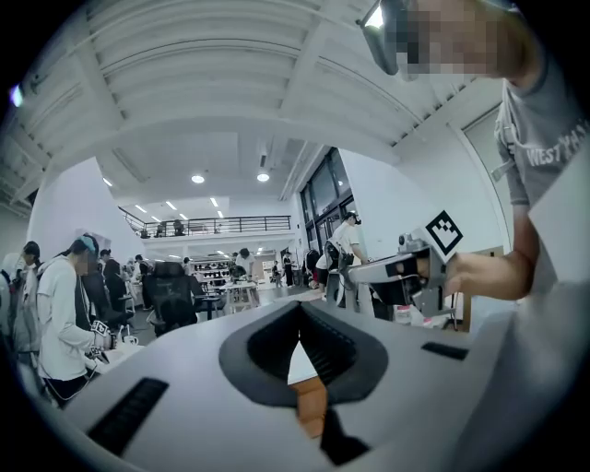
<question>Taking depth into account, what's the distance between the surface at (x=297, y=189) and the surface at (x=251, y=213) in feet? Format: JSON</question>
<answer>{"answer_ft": 8.3}</answer>
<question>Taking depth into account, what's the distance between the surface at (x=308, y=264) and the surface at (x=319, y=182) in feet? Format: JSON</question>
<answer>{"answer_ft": 10.2}</answer>
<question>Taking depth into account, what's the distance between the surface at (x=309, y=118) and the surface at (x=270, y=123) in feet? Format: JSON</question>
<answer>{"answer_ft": 1.5}</answer>
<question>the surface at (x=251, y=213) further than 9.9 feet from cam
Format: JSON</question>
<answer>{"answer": true}</answer>
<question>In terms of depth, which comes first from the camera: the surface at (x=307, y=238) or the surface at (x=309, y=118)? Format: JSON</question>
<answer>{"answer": "surface at (x=309, y=118)"}</answer>
